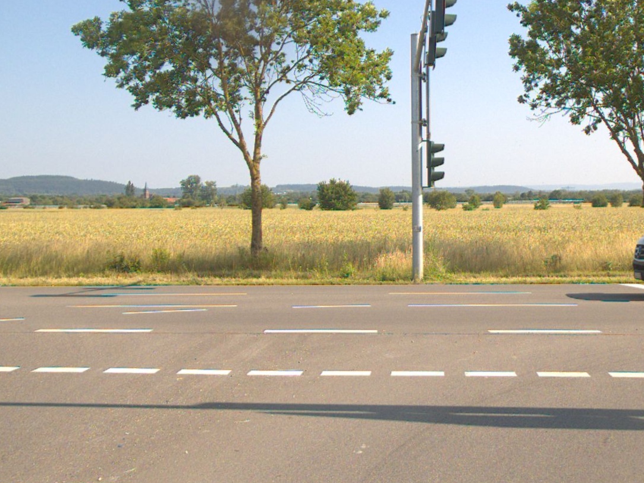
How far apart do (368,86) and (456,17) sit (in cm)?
1496

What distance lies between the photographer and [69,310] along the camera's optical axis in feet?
53.9

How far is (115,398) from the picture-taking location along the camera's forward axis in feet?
26.6

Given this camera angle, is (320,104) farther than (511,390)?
Yes

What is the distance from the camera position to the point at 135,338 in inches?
484

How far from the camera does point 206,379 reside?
9.00 meters

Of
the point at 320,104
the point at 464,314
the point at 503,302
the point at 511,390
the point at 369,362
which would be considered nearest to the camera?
the point at 511,390

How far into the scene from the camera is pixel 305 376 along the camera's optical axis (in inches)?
361

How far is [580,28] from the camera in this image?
32005mm

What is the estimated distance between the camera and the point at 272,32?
3060 centimetres

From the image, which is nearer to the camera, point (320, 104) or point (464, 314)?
point (464, 314)

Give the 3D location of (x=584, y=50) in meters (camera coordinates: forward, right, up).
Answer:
(32.30, 9.02, 6.28)

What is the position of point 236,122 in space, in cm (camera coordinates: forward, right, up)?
(3304, -290, 385)

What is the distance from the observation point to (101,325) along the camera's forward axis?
13.8 meters

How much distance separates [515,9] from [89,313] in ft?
70.5

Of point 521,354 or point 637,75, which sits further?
point 637,75

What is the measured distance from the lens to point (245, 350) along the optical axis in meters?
10.9

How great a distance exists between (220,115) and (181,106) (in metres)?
2.85

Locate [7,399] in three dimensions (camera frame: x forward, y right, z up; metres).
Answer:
(8.12, -2.54, -1.22)

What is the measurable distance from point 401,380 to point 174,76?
29.5 meters

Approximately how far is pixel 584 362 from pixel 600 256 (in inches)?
1018

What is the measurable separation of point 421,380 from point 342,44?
25698 mm

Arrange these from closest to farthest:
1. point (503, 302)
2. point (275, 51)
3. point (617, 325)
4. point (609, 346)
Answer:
point (609, 346), point (617, 325), point (503, 302), point (275, 51)
